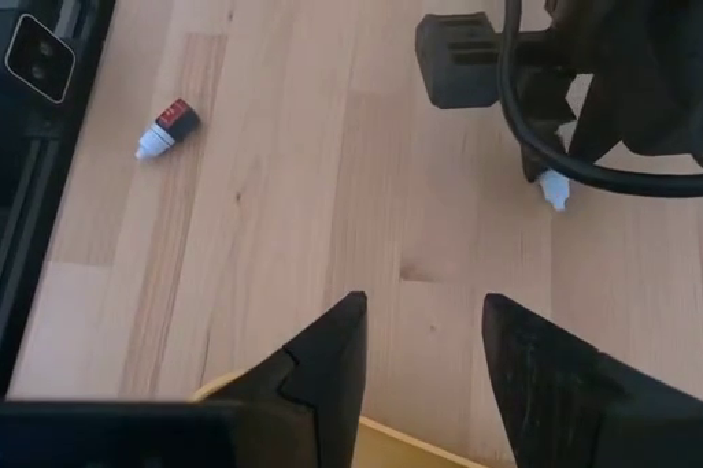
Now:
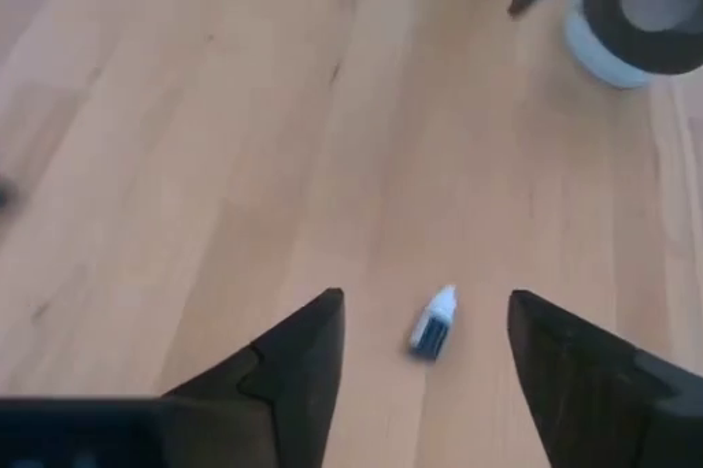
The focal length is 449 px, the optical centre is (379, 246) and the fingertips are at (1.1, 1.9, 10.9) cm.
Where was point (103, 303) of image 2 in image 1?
[278, 183]
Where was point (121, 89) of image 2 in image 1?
[251, 22]
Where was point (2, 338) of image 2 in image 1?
[220, 218]
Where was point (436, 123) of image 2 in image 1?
out of view
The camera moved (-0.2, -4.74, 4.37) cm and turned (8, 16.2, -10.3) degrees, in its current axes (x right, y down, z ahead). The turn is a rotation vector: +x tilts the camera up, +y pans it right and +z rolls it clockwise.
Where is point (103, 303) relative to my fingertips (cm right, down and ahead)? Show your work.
Same point in image 1: (278, 183)
Lens distortion: small
Without the rotation = (278, 183) rotated by (-8, -16.2, 10.3) degrees = (143, 212)
Shift in y = 212 − 303 = -91 px
Pixels from centre = 212 − 246 = -34 px
Depth = (focal length × move down − pixels from centre × move ahead) ÷ shift = (449 × (-4.74) − (-34) × 4.37) ÷ (-91) = (-2128.26 − (-148.58)) ÷ (-91) = -1979.68 ÷ (-91) = 21.8 cm
Right of the camera ≈ -13.6 cm
Down from the camera ≈ 2.8 cm
Offset = (right, down, depth) − fingertips = (-13.6, 2.8, 21.8) − (1.1, 1.9, 10.9) = (-14.7, 0.9, 10.9) cm
Would the fingertips close on that exact spot? no
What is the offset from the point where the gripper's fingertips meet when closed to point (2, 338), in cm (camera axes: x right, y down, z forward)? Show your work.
Same point in image 1: (220, 218)
Lens distortion: small
Without the rotation = (220, 218) rotated by (-8, -16.2, 10.3) degrees = (61, 236)
Shift in y = 236 − 338 = -102 px
Pixels from centre = 236 − 246 = -10 px
Depth = (focal length × move down − pixels from centre × move ahead) ÷ shift = (449 × (-4.74) − (-10) × 4.37) ÷ (-102) = (-2128.26 − (-43.7)) ÷ (-102) = -2084.56 ÷ (-102) = 20.4 cm
Right of the camera ≈ -17.4 cm
Down from the camera ≈ 4.3 cm
Offset = (right, down, depth) − fingertips = (-17.4, 4.3, 20.4) − (1.1, 1.9, 10.9) = (-18.5, 2.4, 9.5) cm
Would the fingertips close on that exact spot? no
